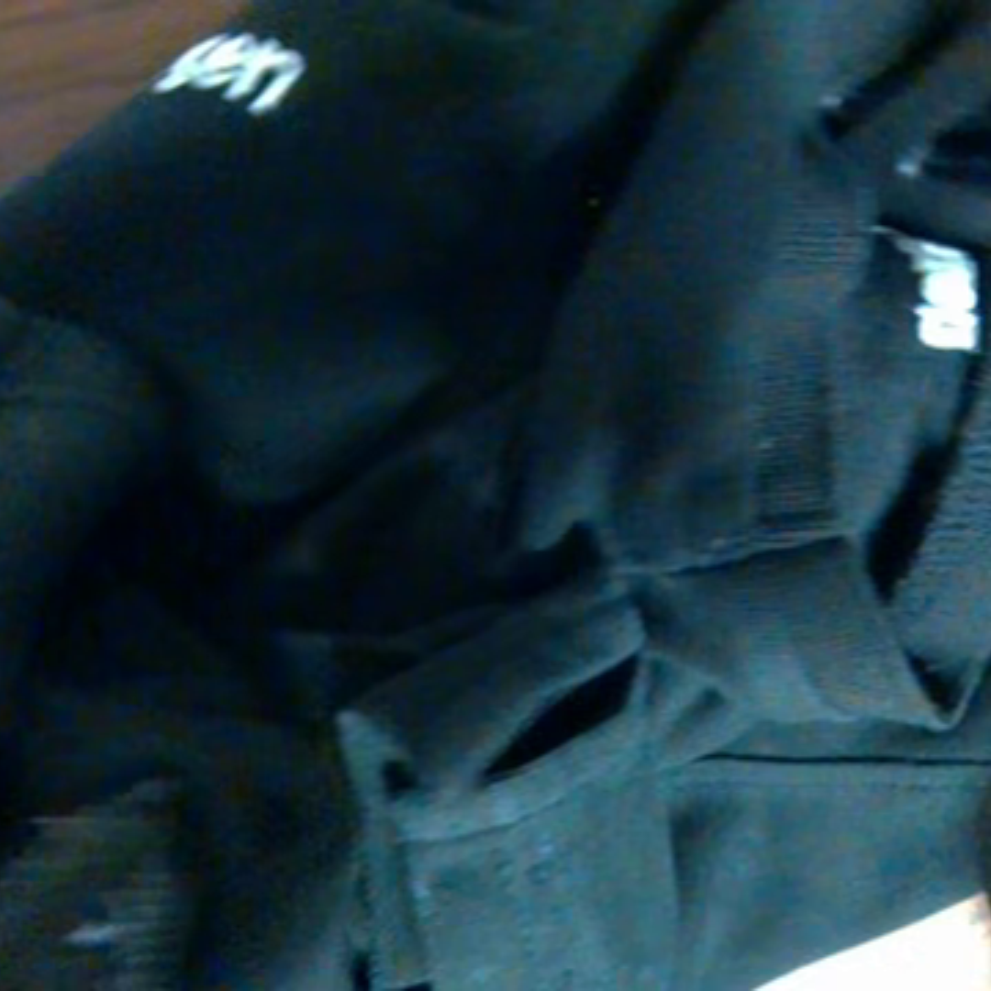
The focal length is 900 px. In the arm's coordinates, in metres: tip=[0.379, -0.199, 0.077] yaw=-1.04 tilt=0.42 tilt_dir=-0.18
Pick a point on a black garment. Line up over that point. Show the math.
Black garment: pixel (601, 579)
Where the gripper would land: (514, 716)
Offset right in the image ≈ 0.016 m
Offset up in the image ≈ 0.015 m
Image right, in the arm's axes = (cos(yaw), sin(yaw)) = (cos(-1.04), sin(-1.04)) = (0.506, -0.862)
Image up, in the arm's axes = (-sin(yaw), cos(yaw)) = (0.862, 0.506)
Move = offset right · image right + offset up · image up = 0.016 · (0.506, -0.862) + 0.015 · (0.862, 0.506) = (0.021, -0.006) m
Goal = tip + move = (0.379, -0.199) + (0.021, -0.006) = (0.400, -0.205) m
Length of the move = √(0.021² + (-0.006)²) = 0.022 m
Lined up before the move (within 0.02 m)? 0.022 ≥ 0.02, so no
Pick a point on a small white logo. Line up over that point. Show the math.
Small white logo: pixel (238, 64)
Where the gripper would land: (514, 716)
Offset right in the image ≈ -0.034 m
Offset up in the image ≈ 0.088 m
Image right, in the arm's axes = (cos(yaw), sin(yaw)) = (cos(-1.04), sin(-1.04)) = (0.506, -0.862)
Image up, in the arm's axes = (-sin(yaw), cos(yaw)) = (0.862, 0.506)
Move = offset right · image right + offset up · image up = -0.034 · (0.506, -0.862) + 0.088 · (0.862, 0.506) = (0.059, 0.074) m
Goal = tip + move = (0.379, -0.199) + (0.059, 0.074) = (0.438, -0.125) m
Length of the move = √(0.059² + 0.074²) = 0.095 m
Lined up before the move (within 0.02 m)? 0.095 ≥ 0.02, so no
